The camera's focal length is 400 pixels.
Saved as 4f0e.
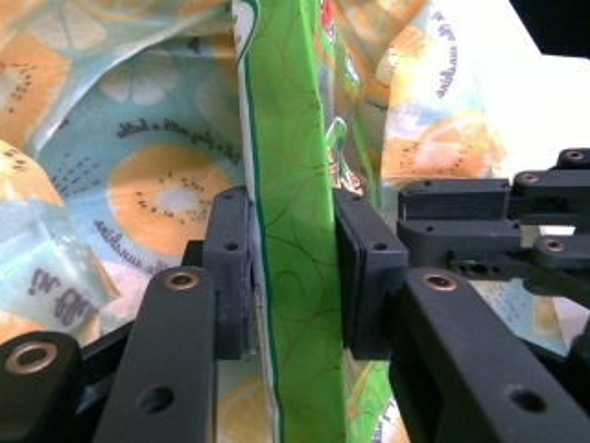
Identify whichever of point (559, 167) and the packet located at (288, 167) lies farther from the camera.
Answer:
point (559, 167)
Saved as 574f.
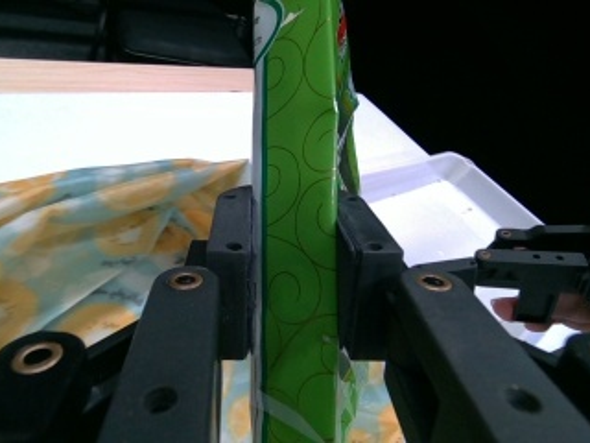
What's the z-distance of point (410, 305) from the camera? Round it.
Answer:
7 centimeters
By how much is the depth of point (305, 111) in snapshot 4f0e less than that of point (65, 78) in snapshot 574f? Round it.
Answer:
29 centimeters
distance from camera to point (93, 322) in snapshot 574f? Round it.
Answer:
23 centimeters
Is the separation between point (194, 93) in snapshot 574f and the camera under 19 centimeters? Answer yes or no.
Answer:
no
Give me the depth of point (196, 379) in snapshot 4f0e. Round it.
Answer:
5 centimeters
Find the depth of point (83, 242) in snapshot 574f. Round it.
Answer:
24 centimeters
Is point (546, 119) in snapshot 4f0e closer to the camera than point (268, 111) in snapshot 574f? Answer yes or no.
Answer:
no
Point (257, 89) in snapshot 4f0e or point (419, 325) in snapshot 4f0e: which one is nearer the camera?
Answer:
point (419, 325) in snapshot 4f0e
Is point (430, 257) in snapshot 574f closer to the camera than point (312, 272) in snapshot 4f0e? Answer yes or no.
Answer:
no
